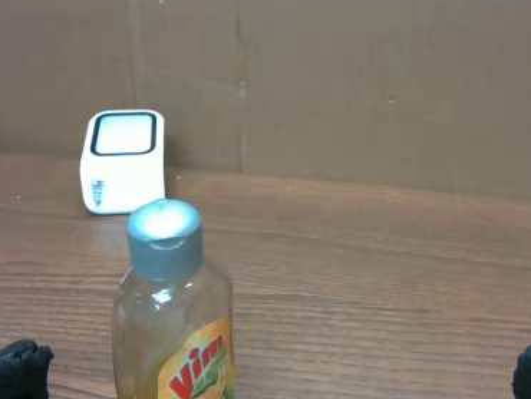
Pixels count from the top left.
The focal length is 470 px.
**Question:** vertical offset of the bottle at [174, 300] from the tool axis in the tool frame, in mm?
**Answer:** You'd move 51 millimeters down.

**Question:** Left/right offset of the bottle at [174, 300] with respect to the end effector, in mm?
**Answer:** Should be 51 millimeters left.

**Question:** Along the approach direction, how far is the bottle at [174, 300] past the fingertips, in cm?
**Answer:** Close to 8.9 centimeters.

